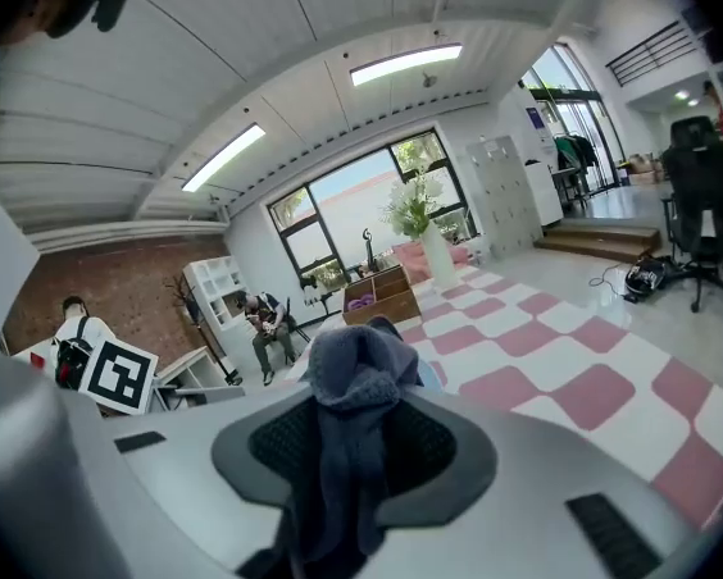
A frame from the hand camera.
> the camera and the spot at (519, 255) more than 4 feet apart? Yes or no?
yes
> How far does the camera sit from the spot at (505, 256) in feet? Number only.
9
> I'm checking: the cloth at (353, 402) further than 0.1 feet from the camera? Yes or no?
yes
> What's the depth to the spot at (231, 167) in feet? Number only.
7
